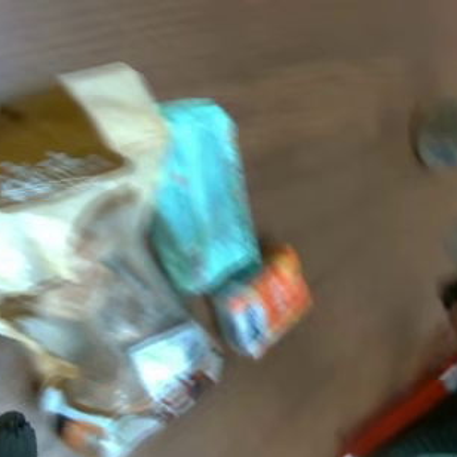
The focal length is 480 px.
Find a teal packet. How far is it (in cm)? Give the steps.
Pixel: (201, 230)
Endpoints: (175, 101), (213, 287)
Span in the image = sqrt((213 - 175)^2 + (287 - 101)^2) = 190 px
Actual span: about 12.3 cm
Distance from the camera = focal length * actual span / span in the image = 480 * 12.3 / 190 = 31.1 cm
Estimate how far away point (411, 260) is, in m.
0.54
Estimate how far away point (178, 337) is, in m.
0.29
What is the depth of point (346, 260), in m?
0.46
